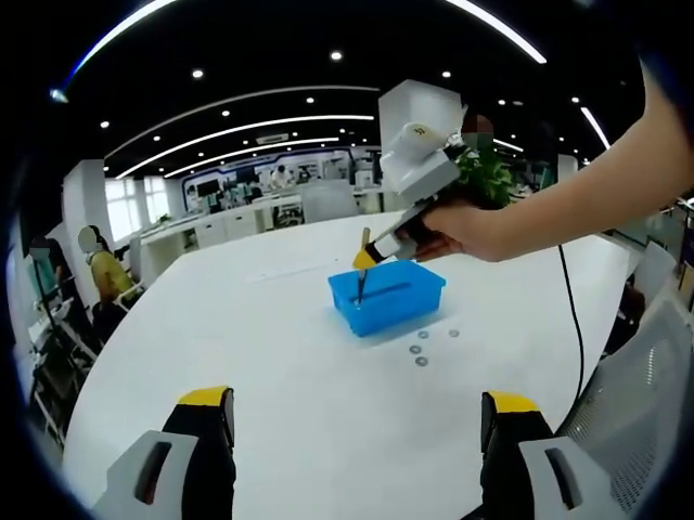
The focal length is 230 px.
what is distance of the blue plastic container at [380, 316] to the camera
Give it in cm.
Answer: Maybe 32.4 cm.
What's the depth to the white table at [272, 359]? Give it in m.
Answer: 0.295 m from the camera.
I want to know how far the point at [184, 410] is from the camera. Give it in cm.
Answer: Roughly 6.2 cm.
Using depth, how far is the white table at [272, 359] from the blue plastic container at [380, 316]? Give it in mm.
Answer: Around 167 mm.
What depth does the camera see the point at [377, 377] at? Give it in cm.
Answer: About 26.0 cm.
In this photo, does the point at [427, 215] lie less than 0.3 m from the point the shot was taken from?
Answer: Yes.
